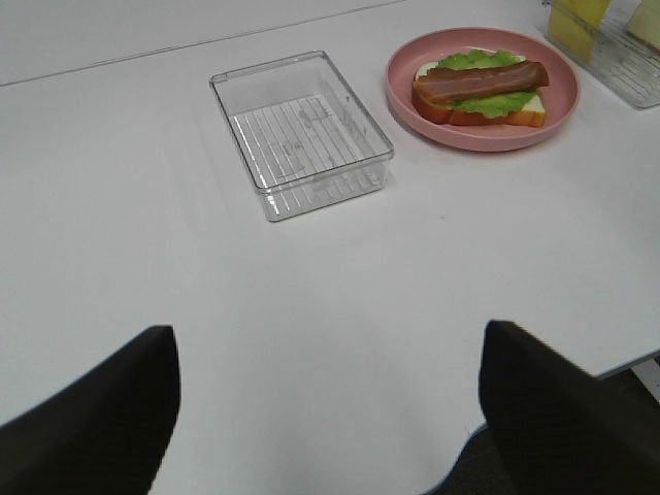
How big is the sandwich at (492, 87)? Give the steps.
True span ≈ 13.6 cm
Opposite edges: (412, 86), (539, 88)
Span in the image = √((539 − 412)² + (88 − 86)²) = 127 px
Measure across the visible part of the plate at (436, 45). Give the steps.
True span ≈ 20.4 cm
Opposite edges: (386, 89), (580, 89)
Span in the image = 580 − 386 = 194 px
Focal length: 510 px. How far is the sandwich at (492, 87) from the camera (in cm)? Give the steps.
Distance = focal length × true span / span in the image = 510 × 13.6 / 127 = 54.6 cm
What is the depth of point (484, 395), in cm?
11.9
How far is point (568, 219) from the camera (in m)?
0.468
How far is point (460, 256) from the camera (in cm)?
44.4
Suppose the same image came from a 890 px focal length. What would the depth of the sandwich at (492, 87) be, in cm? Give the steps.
Distance = focal length × true span / span in the image = 890 × 13.6 / 127 = 95.3 cm
